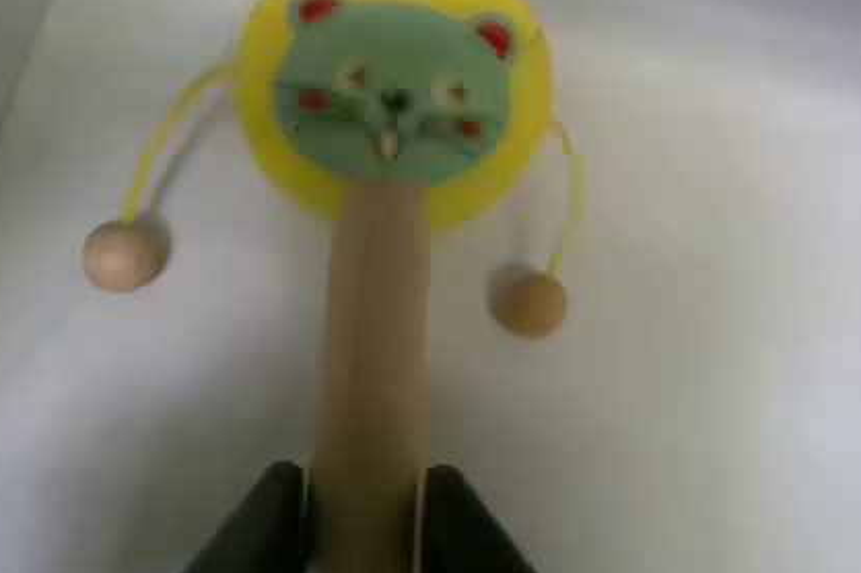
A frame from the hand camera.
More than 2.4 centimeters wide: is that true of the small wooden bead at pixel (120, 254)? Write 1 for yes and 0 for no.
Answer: 0
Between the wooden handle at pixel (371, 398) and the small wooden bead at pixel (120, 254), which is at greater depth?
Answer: small wooden bead
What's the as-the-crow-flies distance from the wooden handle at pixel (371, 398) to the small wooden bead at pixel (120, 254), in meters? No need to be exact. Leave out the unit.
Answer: 0.05
